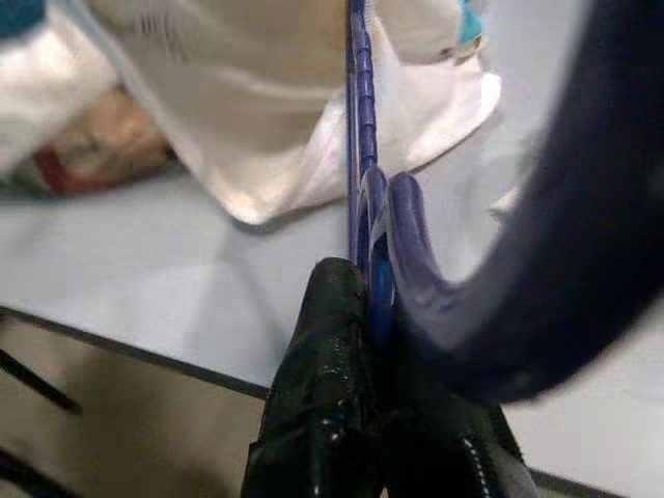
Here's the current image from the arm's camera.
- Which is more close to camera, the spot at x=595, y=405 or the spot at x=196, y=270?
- The spot at x=595, y=405.
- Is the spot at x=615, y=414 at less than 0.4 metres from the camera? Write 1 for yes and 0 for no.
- 1
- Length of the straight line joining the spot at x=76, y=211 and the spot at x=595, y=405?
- 0.33 metres.
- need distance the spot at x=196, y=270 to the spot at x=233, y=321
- 0.05 metres.
